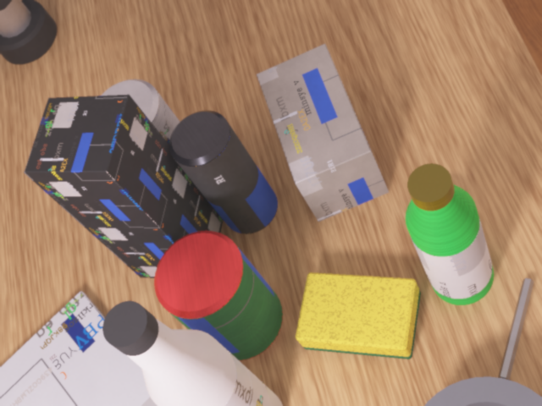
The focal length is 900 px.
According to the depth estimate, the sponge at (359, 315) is 72.4 cm from the camera.
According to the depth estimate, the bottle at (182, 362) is 58.7 cm from the camera.
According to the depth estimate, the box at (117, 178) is 66.1 cm from the camera.
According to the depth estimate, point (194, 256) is 70.0 cm from the camera.
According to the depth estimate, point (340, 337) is 72.0 cm from the camera.
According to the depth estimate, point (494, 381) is 64.4 cm from the camera.
